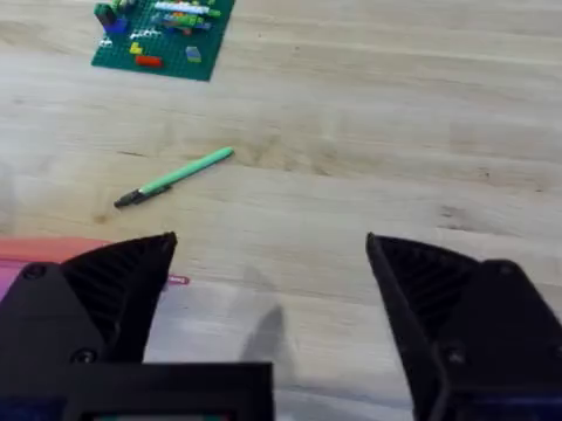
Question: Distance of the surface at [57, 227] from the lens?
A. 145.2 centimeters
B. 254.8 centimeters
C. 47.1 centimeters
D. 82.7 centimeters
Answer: C.

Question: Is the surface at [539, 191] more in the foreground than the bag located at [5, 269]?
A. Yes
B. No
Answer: B.

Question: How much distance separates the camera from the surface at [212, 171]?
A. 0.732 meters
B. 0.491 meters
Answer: B.

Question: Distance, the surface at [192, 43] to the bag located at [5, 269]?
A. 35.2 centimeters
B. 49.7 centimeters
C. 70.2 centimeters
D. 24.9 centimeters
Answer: A.

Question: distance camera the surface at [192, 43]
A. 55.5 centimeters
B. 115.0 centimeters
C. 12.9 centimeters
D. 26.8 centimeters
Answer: A.

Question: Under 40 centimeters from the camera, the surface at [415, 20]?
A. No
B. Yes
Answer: A.

